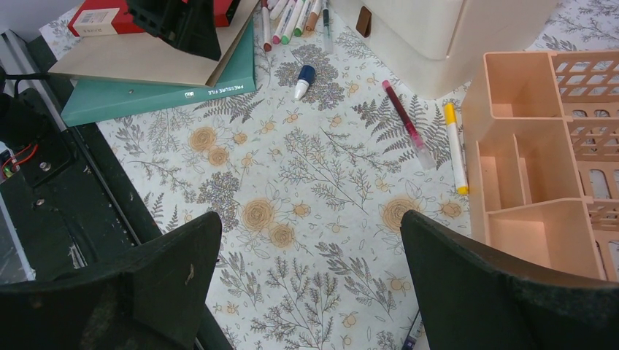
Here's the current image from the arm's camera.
the peach organizer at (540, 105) along-axis offset from the jaw tips (centimeters): 18.9
the peach organizer left-right relation to gripper: right
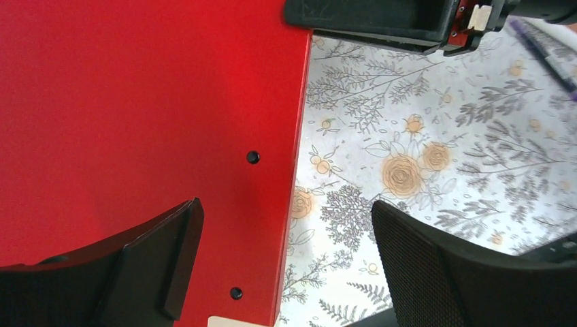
the purple pen along-axis offset from the jaw tips (centimeters): 19.6
the purple pen left-right relation to gripper: right
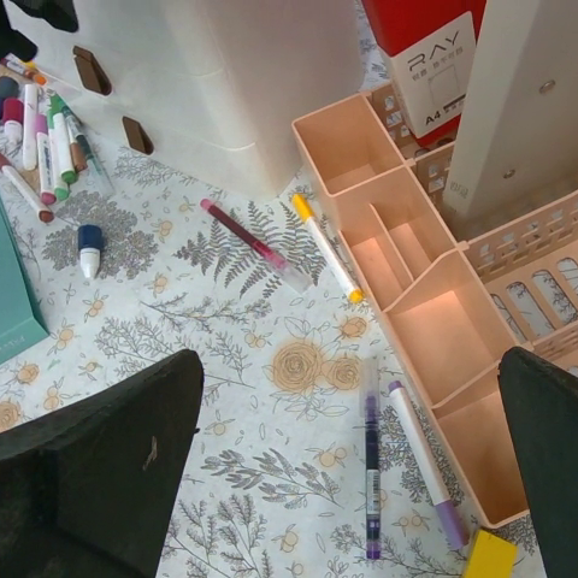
the purple-capped marker at (455, 532) along-axis offset from the jaw tips (centimeters): 1.9
the purple-capped marker at (455, 532) left-right relation to gripper: right
